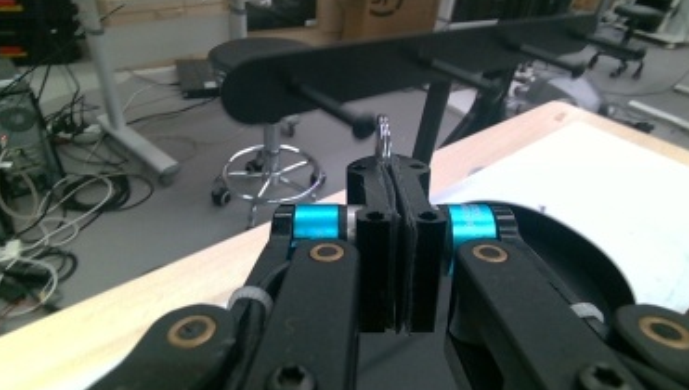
Checking: how far is the surface at (103, 84) from the surface at (186, 95)?
A: 0.54 m B: 2.08 m C: 0.85 m D: 1.33 m
A: 0.54 m
What's the distance from my viewpoint to the surface at (186, 95)?
A: 3.94 m B: 0.46 m C: 0.95 m D: 1.93 m
D: 1.93 m
Which is farther from the spot the photo was taken from, the surface at (65, 86) or the surface at (103, 84)?
A: the surface at (65, 86) B: the surface at (103, 84)
A: the surface at (65, 86)
What depth would a depth sensor at the camera report for the surface at (207, 19)?
A: 1.57 m B: 3.32 m
A: 1.57 m
Report the depth value at the surface at (606, 175).
A: 0.72 m B: 0.48 m
B: 0.48 m
Where along the depth axis is the surface at (325, 329), counting from the camera?
0.06 m
